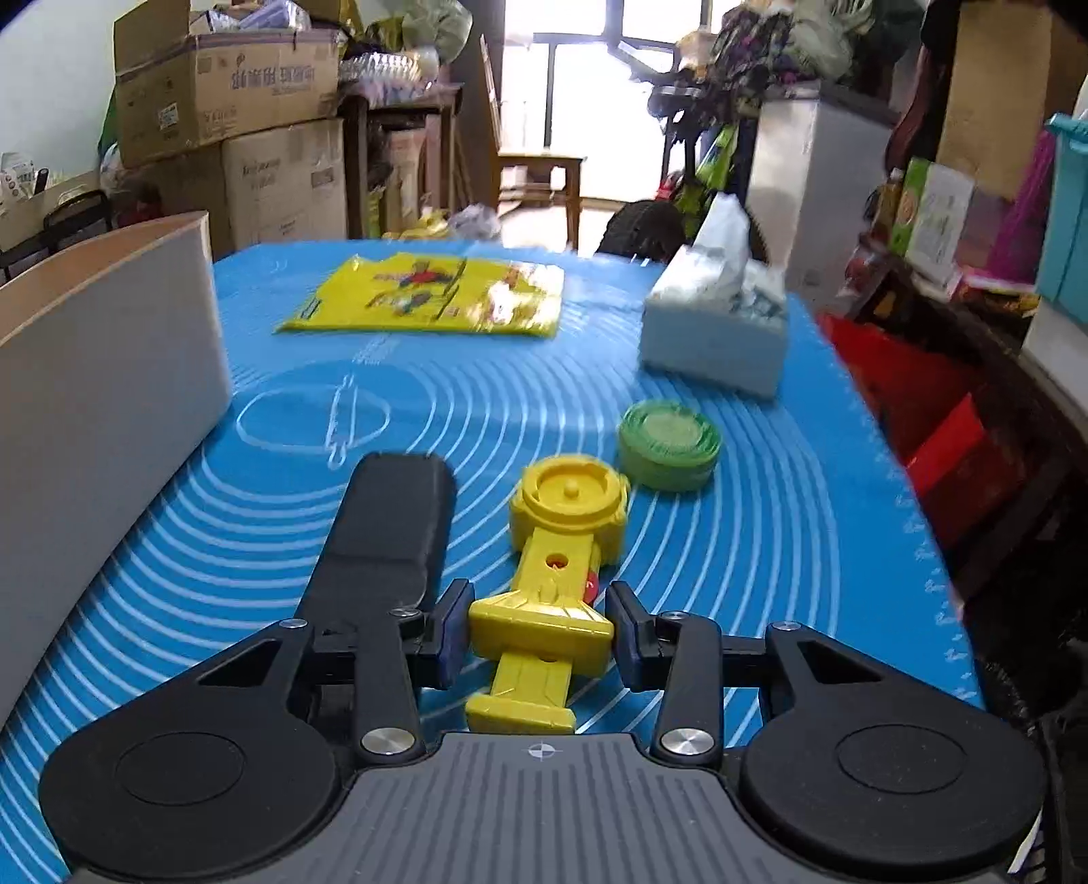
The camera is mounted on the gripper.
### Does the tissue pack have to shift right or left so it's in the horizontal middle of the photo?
left

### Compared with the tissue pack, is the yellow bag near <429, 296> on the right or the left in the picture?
left

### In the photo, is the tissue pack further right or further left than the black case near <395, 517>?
right

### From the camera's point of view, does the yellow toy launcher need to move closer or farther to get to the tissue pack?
farther

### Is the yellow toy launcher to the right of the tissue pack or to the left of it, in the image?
left

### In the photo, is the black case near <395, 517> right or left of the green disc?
left

